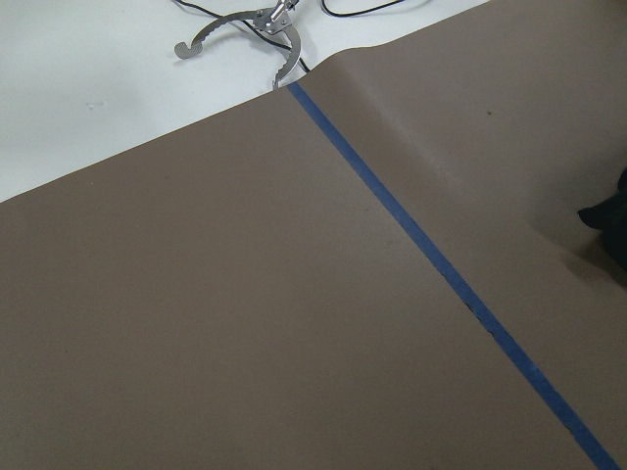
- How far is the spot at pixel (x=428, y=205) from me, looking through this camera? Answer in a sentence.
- From where the picture was taken, the spot at pixel (x=428, y=205) is about 33 cm away.
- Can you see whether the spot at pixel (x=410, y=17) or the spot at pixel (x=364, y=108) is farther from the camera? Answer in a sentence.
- As for the spot at pixel (x=410, y=17) and the spot at pixel (x=364, y=108), the farther away is the spot at pixel (x=410, y=17).
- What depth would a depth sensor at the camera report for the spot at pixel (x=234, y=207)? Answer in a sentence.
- The spot at pixel (x=234, y=207) appears at a camera distance of 33 cm.
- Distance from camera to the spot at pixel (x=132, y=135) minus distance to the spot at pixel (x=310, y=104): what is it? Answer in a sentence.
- The spot at pixel (x=132, y=135) is farther from the camera than the spot at pixel (x=310, y=104) by 13 cm.
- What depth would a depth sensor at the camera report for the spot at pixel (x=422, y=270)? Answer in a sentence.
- The distance from the camera to the spot at pixel (x=422, y=270) is 30 cm.
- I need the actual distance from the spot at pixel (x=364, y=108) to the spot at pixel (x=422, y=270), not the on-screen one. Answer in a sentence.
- Going straight from the spot at pixel (x=364, y=108) to the spot at pixel (x=422, y=270) covers 15 cm.
